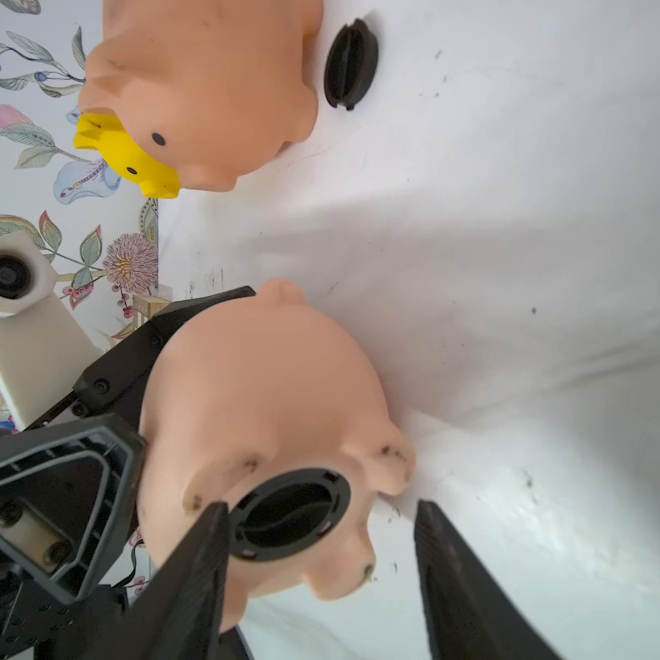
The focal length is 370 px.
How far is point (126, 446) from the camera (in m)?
0.111
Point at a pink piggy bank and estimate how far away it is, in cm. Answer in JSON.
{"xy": [270, 432], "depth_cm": 10.4}
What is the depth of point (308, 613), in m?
0.228
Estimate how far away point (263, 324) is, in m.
0.130
